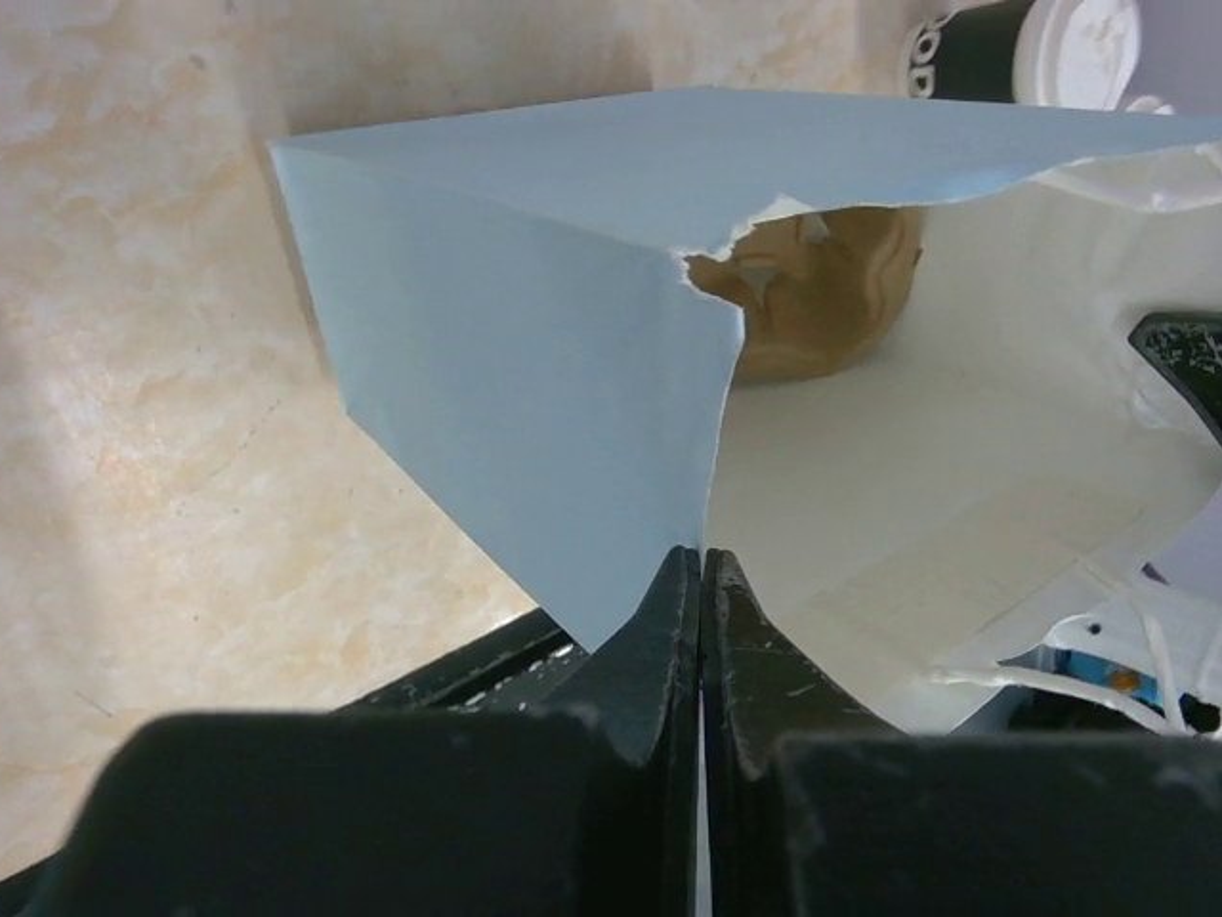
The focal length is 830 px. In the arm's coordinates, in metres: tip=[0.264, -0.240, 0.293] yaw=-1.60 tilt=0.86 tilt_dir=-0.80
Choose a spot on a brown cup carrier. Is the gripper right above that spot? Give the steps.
Brown cup carrier: pixel (816, 276)
Spot straight below the gripper: (565, 495)
Offset right in the image ≈ 0.180 m
Offset up in the image ≈ 0.034 m
Image right, in the arm's axes = (cos(yaw), sin(yaw)) = (cos(-1.60), sin(-1.60)) = (-0.029, -1.000)
Image up, in the arm's axes = (-sin(yaw), cos(yaw)) = (1.000, -0.029)
Move = offset right × image right + offset up × image up = 0.180 × (-0.029, -1.000) + 0.034 × (1.000, -0.029) = (0.029, -0.181) m
New position = tip + move = (0.264, -0.240) + (0.029, -0.181) = (0.293, -0.421) m
Distance to move = √(0.029² + (-0.181)²) = 0.183 m
Lined up (within 0.02 m)? 0.183 ≥ 0.02, so no
